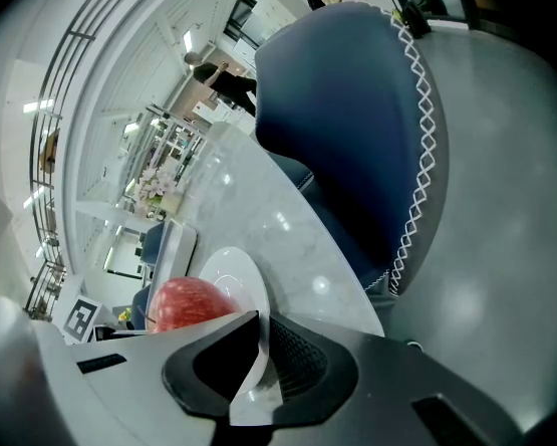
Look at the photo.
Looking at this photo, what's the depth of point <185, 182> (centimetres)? 58.7
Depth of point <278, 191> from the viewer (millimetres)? 162
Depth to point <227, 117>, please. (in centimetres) 427.4
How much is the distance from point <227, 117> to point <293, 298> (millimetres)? 5668
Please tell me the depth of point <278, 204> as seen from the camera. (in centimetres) 15.4
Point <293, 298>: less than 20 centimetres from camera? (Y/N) Y
